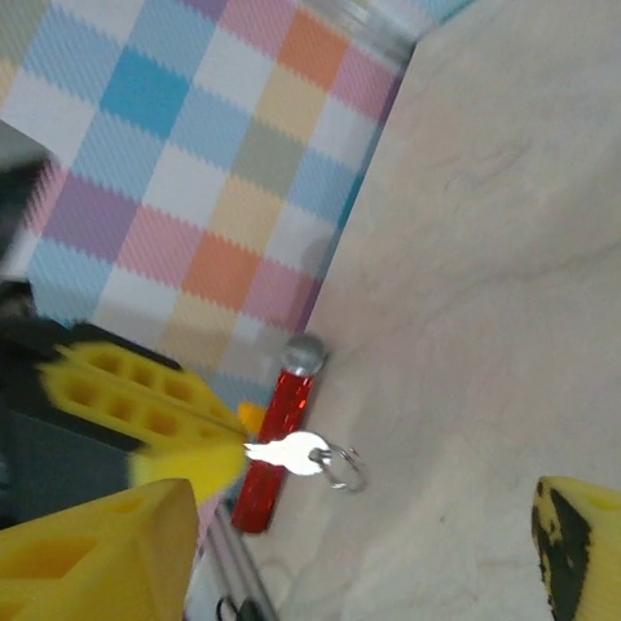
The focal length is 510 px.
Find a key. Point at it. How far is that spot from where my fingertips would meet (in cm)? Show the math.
Where the fingertips would meet: pixel (363, 504), depth: about 9.3 cm
Key: pixel (290, 452), depth: about 17.1 cm
Forward = object depth - fingertip depth = 17.1 - 9.3 = 7.8 cm
Right of the fingertips: about -2.3 cm
Down from the fingertips: about 1.2 cm
Straight-line distance = sqrt(forward^2 + right^2 + down^2) = sqrt(7.8^2 + (-2.3)^2 + 1.2^2) = 8.2 cm
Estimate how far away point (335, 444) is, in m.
0.500
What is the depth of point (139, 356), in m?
0.171
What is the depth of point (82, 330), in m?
0.168
